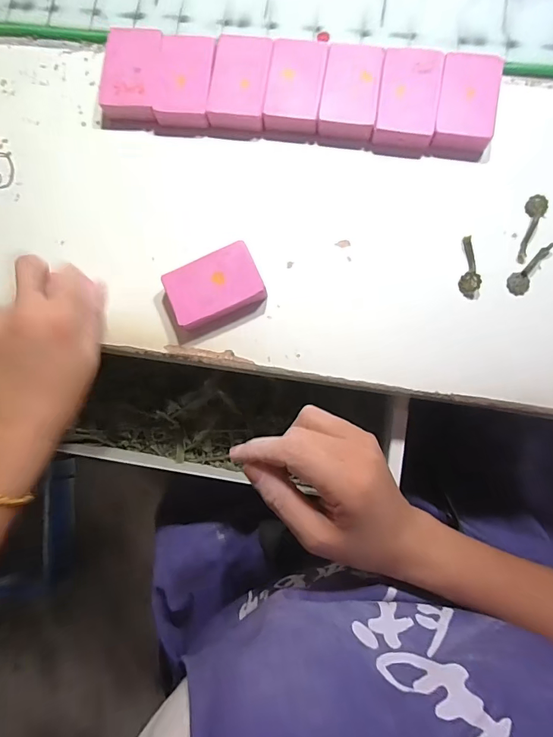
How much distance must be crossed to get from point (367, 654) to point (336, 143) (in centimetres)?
35.6

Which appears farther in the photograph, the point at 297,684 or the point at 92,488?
the point at 92,488

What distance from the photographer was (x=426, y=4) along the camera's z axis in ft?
1.116

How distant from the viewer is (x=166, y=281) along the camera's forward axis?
0.314m

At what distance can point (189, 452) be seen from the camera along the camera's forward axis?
41.6 centimetres

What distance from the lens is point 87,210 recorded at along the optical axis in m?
0.346

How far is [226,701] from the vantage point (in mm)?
199

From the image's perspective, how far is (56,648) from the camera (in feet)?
3.225

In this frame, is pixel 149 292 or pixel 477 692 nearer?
pixel 477 692

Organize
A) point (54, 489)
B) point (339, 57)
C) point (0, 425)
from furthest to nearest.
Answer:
1. point (54, 489)
2. point (339, 57)
3. point (0, 425)

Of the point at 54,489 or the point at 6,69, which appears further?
the point at 54,489

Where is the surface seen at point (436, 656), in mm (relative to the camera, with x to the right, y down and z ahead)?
(89, 160, 232)

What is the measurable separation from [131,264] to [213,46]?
187mm

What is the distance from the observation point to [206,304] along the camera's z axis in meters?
0.308

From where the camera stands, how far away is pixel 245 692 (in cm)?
20.1

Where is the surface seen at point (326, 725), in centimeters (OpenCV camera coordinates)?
(2.2, 16.1, 18.8)

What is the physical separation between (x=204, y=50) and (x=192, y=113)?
0.172ft

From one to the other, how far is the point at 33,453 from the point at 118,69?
30.6 centimetres

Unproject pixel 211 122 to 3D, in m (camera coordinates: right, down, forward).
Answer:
(-0.052, -0.200, 0.338)

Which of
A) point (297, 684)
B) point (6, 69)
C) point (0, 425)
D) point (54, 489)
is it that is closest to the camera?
point (297, 684)

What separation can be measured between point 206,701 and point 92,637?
3.400 feet

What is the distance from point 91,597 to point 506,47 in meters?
1.258

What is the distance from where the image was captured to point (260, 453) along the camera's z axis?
254 mm
